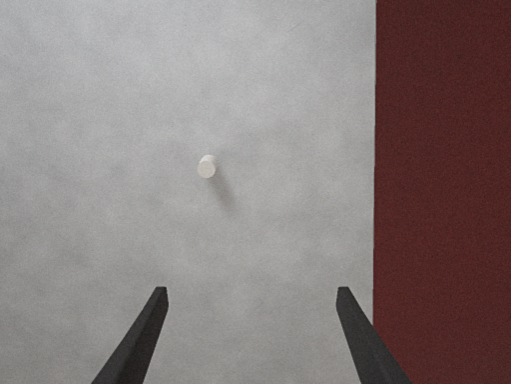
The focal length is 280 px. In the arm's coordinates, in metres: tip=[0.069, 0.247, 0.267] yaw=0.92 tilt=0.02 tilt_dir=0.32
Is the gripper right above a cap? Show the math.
Cap: at (208, 166)
Where the gripper would land: (249, 166)
Gap right in the image ≈ -0.045 m
Gap up in the image ≈ 0.008 m
Image right, in the arm's axes = (cos(yaw), sin(yaw)) = (cos(0.92), sin(0.92)) = (0.606, 0.796)
Image up, in the arm's axes = (-sin(yaw), cos(yaw)) = (-0.796, 0.606)
Move = gap right × image right + gap up × image up = -0.045 × (0.606, 0.796) + 0.008 × (-0.796, 0.606) = (-0.034, -0.031) m
New position = tip + move = (0.069, 0.247) + (-0.034, -0.031) = (0.035, 0.216) m
Distance to move = √((-0.034)² + (-0.031)²) = 0.046 m
Lined up (within 0.02 m)? 0.046 ≥ 0.02, so no
